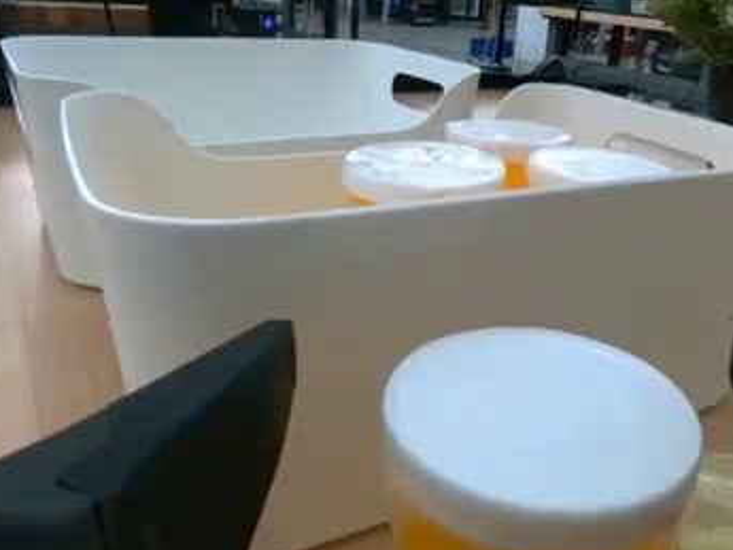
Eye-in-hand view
Is it correct to say that the white-capped orange bottle at (x=510, y=139) sits farther from the camera than the white cap at (x=542, y=430)? -> Yes.
First claim: the white cap at (x=542, y=430) is nearer the camera than the white-capped orange bottle at (x=510, y=139). Second claim: the white-capped orange bottle at (x=510, y=139) is nearer the camera than the white cap at (x=542, y=430). Which is true, the second claim or the first claim? -> The first claim.
Would a gripper nudging the white-capped orange bottle at (x=510, y=139) straight to the image's closest side edge push it right or left? -> Right.
